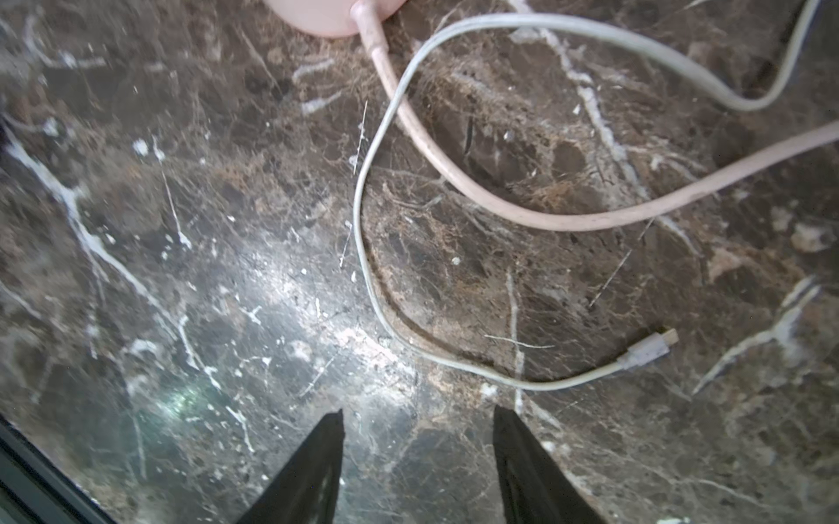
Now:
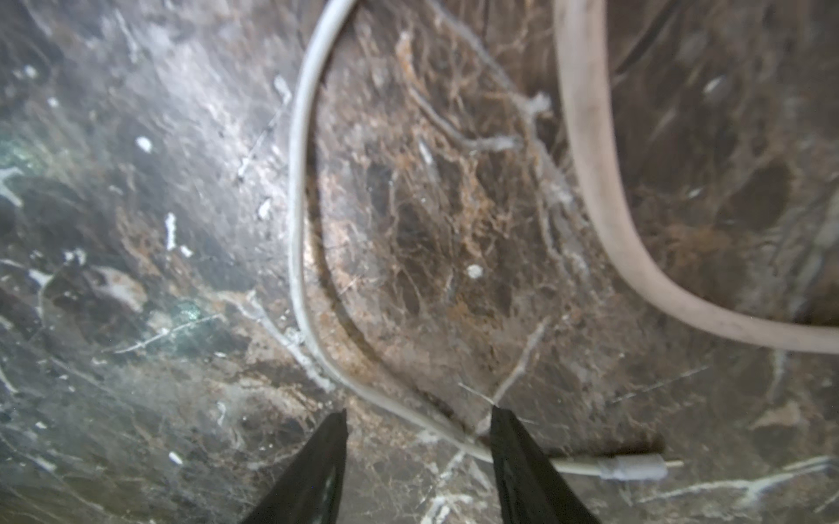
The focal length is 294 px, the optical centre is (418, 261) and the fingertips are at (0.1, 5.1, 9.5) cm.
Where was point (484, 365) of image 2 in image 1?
[492, 315]
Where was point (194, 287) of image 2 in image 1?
[332, 334]
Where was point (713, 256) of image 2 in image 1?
[570, 193]
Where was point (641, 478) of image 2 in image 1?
[655, 357]
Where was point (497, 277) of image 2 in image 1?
[468, 258]
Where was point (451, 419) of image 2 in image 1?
[495, 367]
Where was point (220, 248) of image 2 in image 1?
[339, 305]
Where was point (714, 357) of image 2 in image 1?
[627, 244]
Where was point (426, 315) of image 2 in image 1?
[445, 297]
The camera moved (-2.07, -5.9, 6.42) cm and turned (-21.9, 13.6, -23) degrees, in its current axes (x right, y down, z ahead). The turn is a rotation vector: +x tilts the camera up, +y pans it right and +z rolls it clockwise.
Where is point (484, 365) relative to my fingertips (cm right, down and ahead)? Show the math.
Same point in image 1: (492, 315)
Lens distortion: small
Corrected for the turn = (492, 315) rotated by (21.9, -13.6, 23) degrees = (418, 214)
Parallax in y = 214 - 365 = -151 px
Pixels from centre = 214 - 261 = -47 px
Depth = (focal length * move down - pixels from centre * move ahead) / parallax = (294 * (-5.9) - (-47) * 6.42) / (-151) = (-1734.6 - (-301.74)) / (-151) = -1432.86 / (-151) = 9.5 cm
Right of the camera ~ 2.1 cm
Down from the camera ~ 3.1 cm
From the fingertips = (right, down, depth) - fingertips = (2.1, 3.1, 9.5) - (0.1, 5.1, 9.5) = (2.0, -2.0, 0.0) cm
If I closed now, would that point be between the fingertips? maybe
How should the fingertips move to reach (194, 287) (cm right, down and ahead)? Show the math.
Same point in image 1: (332, 334)
Lens distortion: small
Corrected for the turn = (332, 334) rotated by (21.9, -13.6, 23) degrees = (248, 165)
Parallax in y = 165 - 287 = -122 px
Pixels from centre = 165 - 261 = -96 px
Depth = (focal length * move down - pixels from centre * move ahead) / parallax = (294 * (-5.9) - (-96) * 6.42) / (-122) = (-1734.6 - (-616.32)) / (-122) = -1118.28 / (-122) = 9.2 cm
Right of the camera = (x - centre x) * depth / focal length = (194 - 418) * 9.2 / 294 = -7.0 cm
Down from the camera = (y - centre y) * depth / focal length = (287 - 261) * 9.2 / 294 = 0.8 cm
From the fingertips = (right, down, depth) - fingertips = (-7.0, 0.8, 9.2) - (0.1, 5.1, 9.5) = (-7.1, -4.3, -0.3) cm
If I closed now, would that point be between the fingertips? no
